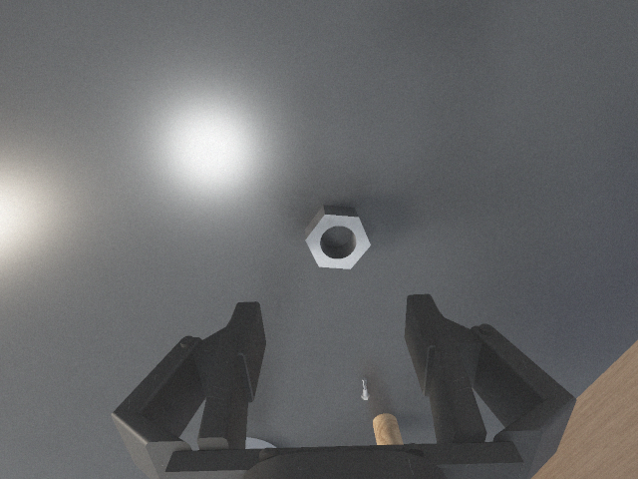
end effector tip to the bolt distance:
7.4 inches
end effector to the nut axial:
3.6 inches
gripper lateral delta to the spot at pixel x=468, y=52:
3.2 inches right
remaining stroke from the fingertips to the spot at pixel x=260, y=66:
4.1 inches
